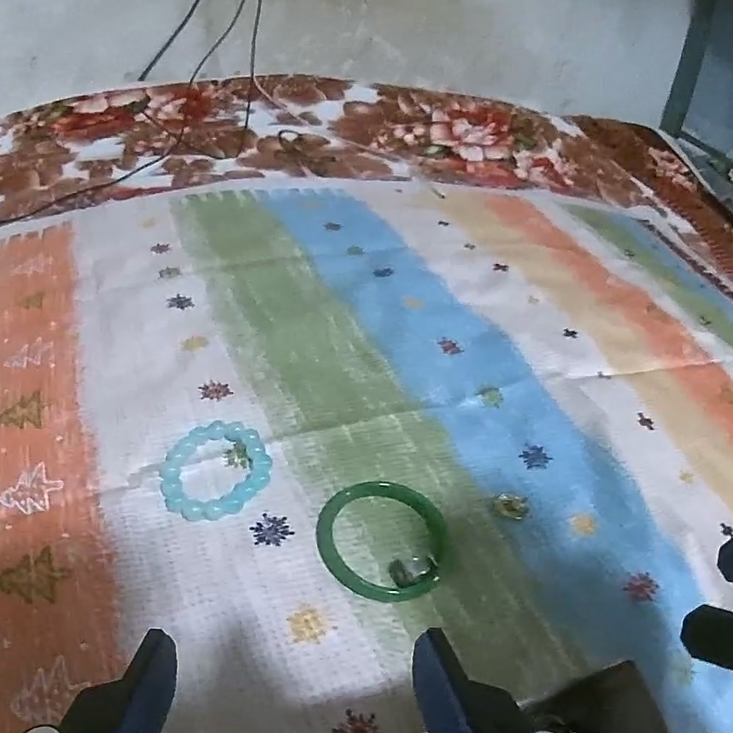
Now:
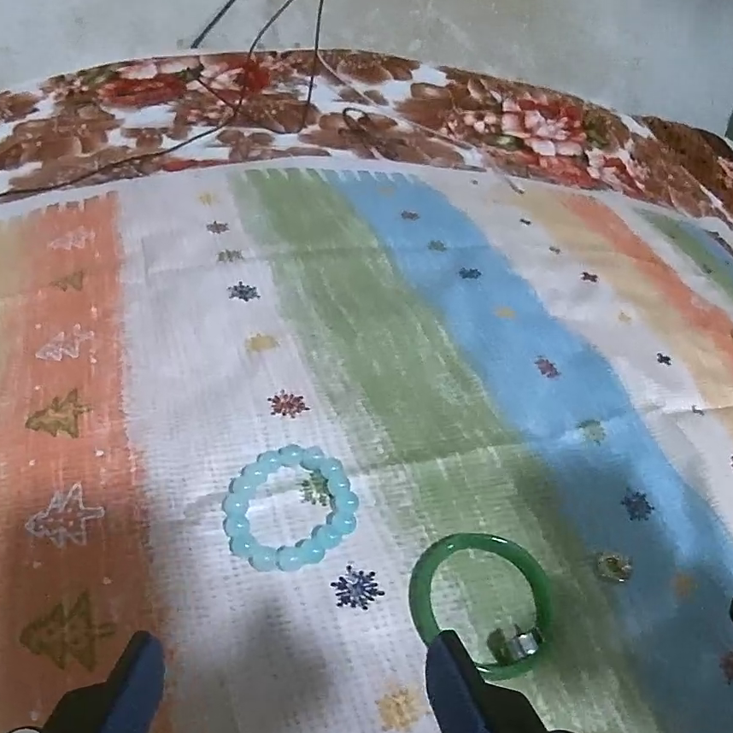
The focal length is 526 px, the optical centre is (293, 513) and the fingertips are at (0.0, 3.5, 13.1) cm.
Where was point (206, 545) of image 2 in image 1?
[146, 504]
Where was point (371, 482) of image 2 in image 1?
[284, 447]
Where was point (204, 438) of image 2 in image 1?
[145, 421]
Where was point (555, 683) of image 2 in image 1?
[454, 605]
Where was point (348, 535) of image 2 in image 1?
[263, 489]
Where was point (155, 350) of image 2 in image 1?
[103, 354]
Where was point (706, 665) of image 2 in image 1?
[609, 588]
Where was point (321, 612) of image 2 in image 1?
[241, 550]
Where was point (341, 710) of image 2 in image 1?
[258, 626]
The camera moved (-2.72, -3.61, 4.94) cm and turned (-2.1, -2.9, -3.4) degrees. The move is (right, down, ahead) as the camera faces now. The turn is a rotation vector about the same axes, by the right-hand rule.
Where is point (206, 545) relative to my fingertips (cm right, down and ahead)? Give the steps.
Match in image 1: (146, 504)
Lens distortion: small
Without the rotation = (146, 504) rotated by (2.1, 2.9, 3.4) degrees = (175, 477)
Disparity in y = 477 - 545 = -68 px
Pixels from centre = 477 - 513 = -36 px
Depth = (focal length * move down - pixels from centre * move ahead) / disparity = (526 * (-3.61) - (-36) * 4.94) / (-68) = (-1898.86 - (-177.84)) / (-68) = -1721.02 / (-68) = 25.3 cm
Right of the camera = (x - centre x) * depth / focal length = (206 - 293) * 25.3 / 526 = -4.2 cm
Down from the camera = (y - centre y) * depth / focal length = (545 - 513) * 25.3 / 526 = 1.5 cm
From the fingertips = (right, down, depth) - fingertips = (-4.2, 1.5, 25.3) - (0.0, 3.5, 13.1) = (-4.2, -2.0, 12.2) cm
Between the fingers? no
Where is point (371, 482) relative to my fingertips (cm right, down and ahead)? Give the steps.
Match in image 1: (284, 447)
Lens distortion: small
Without the rotation = (284, 447) rotated by (2.1, 2.9, 3.4) degrees = (315, 428)
Disparity in x = 315 - 371 = -56 px
Pixels from centre = 315 - 293 = 22 px
Depth = (focal length * move right - pixels from centre * move ahead) / disparity = (526 * (-2.72) - 22 * 4.94) / (-56) = (-1430.72 - 108.68) / (-56) = -1539.4 / (-56) = 27.5 cm
Right of the camera = (x - centre x) * depth / focal length = (371 - 293) * 27.5 / 526 = 4.1 cm
Down from the camera = (y - centre y) * depth / focal length = (482 - 513) * 27.5 / 526 = -1.6 cm
From the fingertips = (right, down, depth) - fingertips = (4.1, -1.6, 27.5) - (0.0, 3.5, 13.1) = (4.1, -5.1, 14.4) cm
Between the fingers? no
